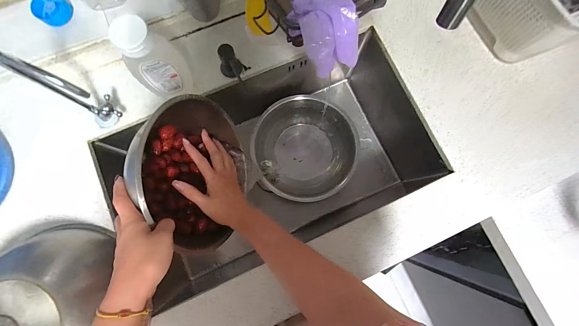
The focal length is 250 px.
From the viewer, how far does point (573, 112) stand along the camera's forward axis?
0.504 meters

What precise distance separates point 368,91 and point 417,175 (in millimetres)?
258

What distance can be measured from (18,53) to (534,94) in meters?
1.010

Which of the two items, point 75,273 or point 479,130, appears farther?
point 479,130

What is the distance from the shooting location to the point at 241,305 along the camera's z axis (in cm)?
45.1

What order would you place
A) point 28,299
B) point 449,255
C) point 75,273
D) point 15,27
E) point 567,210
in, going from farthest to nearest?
point 449,255, point 567,210, point 15,27, point 75,273, point 28,299

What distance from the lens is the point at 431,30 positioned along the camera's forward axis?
0.537 meters

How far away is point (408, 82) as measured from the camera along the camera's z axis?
522 mm

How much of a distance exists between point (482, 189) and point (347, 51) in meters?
0.384

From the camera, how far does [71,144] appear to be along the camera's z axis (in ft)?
1.890

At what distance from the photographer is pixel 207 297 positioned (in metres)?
0.452

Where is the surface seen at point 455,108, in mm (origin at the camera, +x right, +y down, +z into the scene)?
(335, -111, 511)

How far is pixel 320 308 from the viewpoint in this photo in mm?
328

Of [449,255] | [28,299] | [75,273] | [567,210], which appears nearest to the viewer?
[28,299]

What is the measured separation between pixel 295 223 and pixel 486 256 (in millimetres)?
626

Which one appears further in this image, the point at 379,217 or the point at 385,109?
the point at 385,109

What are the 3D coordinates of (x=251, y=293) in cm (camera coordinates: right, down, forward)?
(-6.8, 23.2, 45.2)

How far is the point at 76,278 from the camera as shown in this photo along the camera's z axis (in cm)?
40.8

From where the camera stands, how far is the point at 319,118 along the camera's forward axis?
687 mm

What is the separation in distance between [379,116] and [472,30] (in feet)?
0.847

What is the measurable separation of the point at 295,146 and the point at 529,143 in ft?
1.656

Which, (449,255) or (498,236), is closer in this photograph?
(498,236)

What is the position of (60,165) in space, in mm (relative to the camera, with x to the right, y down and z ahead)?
(-514, 5, 568)
